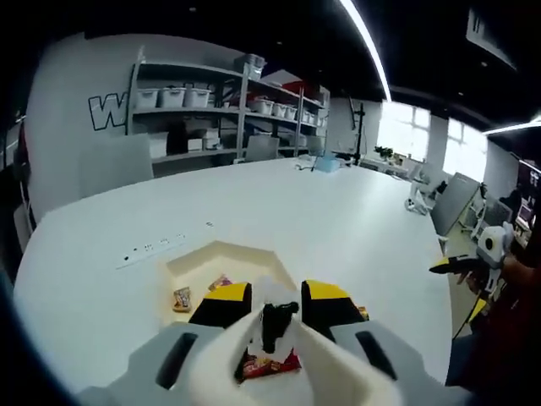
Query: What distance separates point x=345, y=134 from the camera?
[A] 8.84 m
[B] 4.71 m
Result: B
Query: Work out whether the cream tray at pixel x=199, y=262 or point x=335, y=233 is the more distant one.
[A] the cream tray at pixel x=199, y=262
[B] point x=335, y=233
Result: B
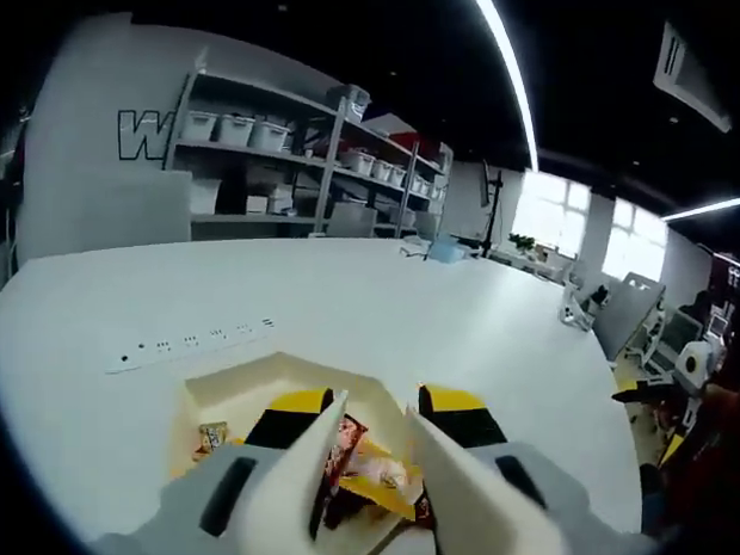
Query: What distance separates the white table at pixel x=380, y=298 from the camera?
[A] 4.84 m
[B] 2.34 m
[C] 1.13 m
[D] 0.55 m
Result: D
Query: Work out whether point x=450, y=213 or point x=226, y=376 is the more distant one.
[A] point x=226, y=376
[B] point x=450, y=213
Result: B
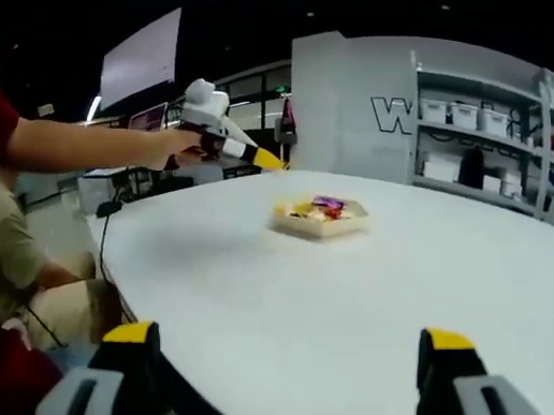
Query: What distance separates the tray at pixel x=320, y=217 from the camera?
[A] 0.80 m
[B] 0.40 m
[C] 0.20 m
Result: B
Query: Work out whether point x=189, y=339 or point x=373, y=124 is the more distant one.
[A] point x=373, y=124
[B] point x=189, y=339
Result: A
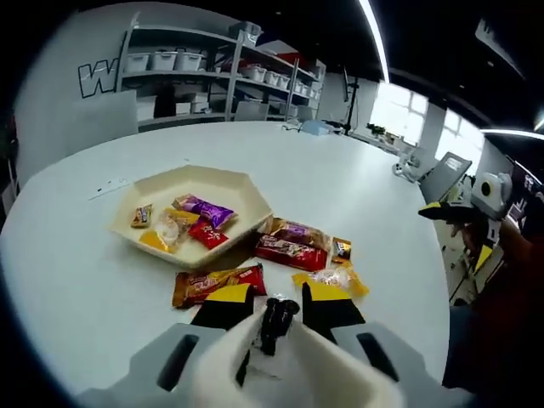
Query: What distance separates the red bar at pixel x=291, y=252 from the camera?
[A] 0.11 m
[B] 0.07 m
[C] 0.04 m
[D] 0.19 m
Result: D
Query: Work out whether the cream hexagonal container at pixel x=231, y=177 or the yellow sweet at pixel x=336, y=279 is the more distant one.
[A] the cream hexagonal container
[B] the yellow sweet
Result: A
